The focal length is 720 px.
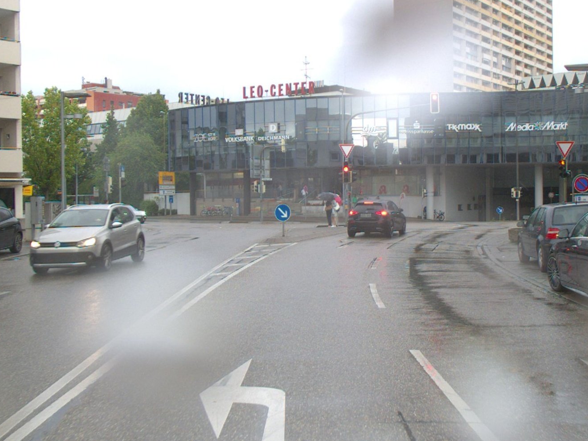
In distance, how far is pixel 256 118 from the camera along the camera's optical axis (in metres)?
25.8

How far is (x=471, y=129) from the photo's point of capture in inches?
2855

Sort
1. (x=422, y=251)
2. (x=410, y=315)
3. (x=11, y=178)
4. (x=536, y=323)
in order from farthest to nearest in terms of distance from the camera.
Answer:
1. (x=11, y=178)
2. (x=422, y=251)
3. (x=410, y=315)
4. (x=536, y=323)

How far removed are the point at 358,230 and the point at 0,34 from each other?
968 inches

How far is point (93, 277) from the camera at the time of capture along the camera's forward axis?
49.4 feet

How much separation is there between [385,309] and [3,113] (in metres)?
33.4

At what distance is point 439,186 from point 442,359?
72524mm

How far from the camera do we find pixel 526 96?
236ft

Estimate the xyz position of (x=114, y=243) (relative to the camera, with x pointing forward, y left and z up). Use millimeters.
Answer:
(16917, 4174, -501)

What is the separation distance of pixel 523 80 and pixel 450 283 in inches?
2773

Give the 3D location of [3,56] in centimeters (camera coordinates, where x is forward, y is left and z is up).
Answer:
(3855, 1537, 828)

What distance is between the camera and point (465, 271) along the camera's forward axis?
15.9m

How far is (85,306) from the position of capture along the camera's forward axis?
429 inches

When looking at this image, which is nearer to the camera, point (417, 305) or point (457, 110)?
point (417, 305)

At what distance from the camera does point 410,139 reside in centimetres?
7306

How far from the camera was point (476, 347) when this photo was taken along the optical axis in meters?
7.74

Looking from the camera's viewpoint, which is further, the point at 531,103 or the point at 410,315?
the point at 531,103

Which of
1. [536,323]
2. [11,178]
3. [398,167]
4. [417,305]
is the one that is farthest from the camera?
[398,167]

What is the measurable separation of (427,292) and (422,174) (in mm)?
67041

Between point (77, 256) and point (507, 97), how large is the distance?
63036mm

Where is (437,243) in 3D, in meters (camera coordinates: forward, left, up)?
(25.15, -5.04, -0.75)

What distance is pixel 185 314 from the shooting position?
9739mm

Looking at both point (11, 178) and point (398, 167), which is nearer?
point (11, 178)
